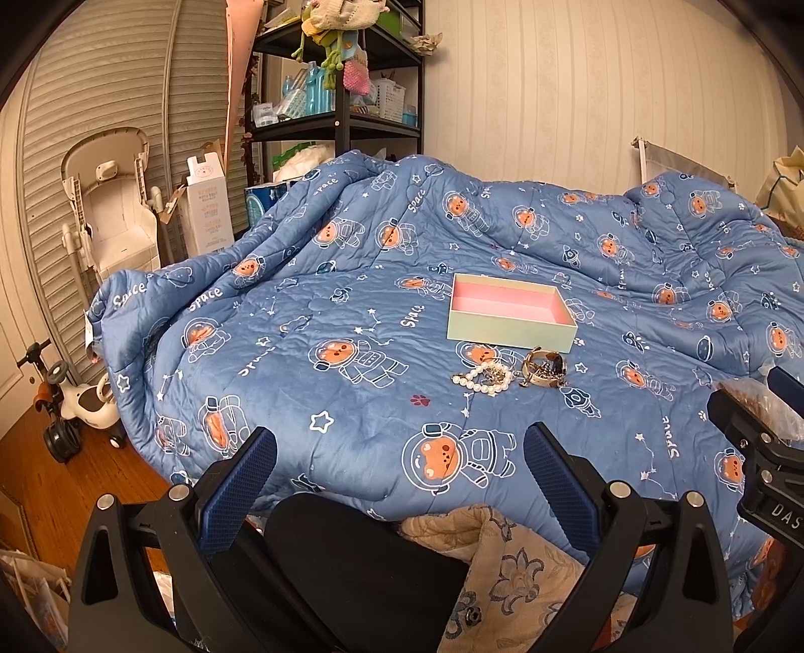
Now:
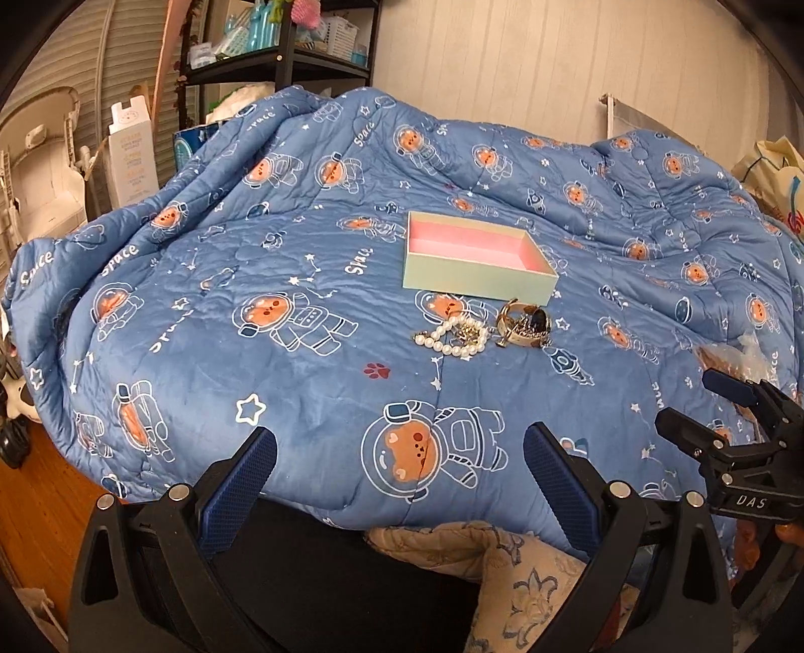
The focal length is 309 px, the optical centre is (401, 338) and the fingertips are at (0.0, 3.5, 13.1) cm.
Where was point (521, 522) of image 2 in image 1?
[521, 518]
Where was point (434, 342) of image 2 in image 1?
[467, 382]
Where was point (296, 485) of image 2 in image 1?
[350, 478]
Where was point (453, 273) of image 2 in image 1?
[488, 327]
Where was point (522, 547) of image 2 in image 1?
[514, 528]
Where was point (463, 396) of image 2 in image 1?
[485, 422]
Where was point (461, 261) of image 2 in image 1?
[496, 317]
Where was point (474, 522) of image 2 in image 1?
[477, 505]
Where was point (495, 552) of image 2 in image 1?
[488, 523]
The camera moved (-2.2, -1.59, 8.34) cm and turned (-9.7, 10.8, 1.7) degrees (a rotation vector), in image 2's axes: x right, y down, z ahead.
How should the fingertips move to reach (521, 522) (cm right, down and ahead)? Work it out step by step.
Match in image 1: (521, 518)
Lens distortion: noticeable, but triangulation still works here
Corrected for the turn = (521, 518) rotated by (9.7, -10.8, -1.7) degrees = (455, 444)
Shift in y = 444 - 522 = -78 px
Pixels from centre = 444 - 338 = 106 px
Depth = (focal length * move down - pixels from centre * move ahead) / shift = (309 * (-1.59) - 106 * 8.34) / (-78) = (-491.31 - 884.04) / (-78) = -1375.35 / (-78) = 17.6 cm
Right of the camera ~ 8.4 cm
Down from the camera ~ 12.8 cm
Offset = (right, down, depth) - fingertips = (8.4, 12.8, 17.6) - (0.0, 3.5, 13.1) = (8.4, 9.3, 4.5) cm
Between the fingers? no
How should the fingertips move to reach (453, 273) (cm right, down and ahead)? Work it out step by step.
Match in image 1: (488, 327)
Lens distortion: small
Corrected for the turn = (488, 327) rotated by (9.7, -10.8, -1.7) degrees = (428, 273)
Shift in x = 428 - 453 = -25 px
Pixels from centre = 428 - 401 = 27 px
Depth = (focal length * move right - pixels from centre * move ahead) / shift = (309 * (-2.2) - 27 * 8.34) / (-25) = (-679.8 - 225.18) / (-25) = -904.98 / (-25) = 36.2 cm
Right of the camera ~ 6.3 cm
Down from the camera ~ -7.8 cm
Offset = (right, down, depth) - fingertips = (6.3, -7.8, 36.2) - (0.0, 3.5, 13.1) = (6.3, -11.3, 23.1) cm
Between the fingers? no
